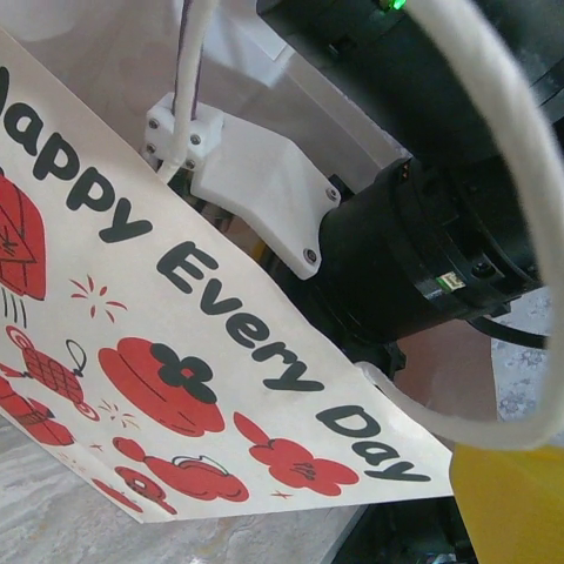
**Question:** What's the left-right separation from the fingertips to the paper bag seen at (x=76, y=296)?
A) 5.4 cm to the left B) 5.4 cm to the right
**Answer:** A) 5.4 cm to the left

**Question:** Tell me whether the jaws would still fall short of the paper bag once pushed 6 cm along their axis.
A) No B) Yes
**Answer:** B) Yes

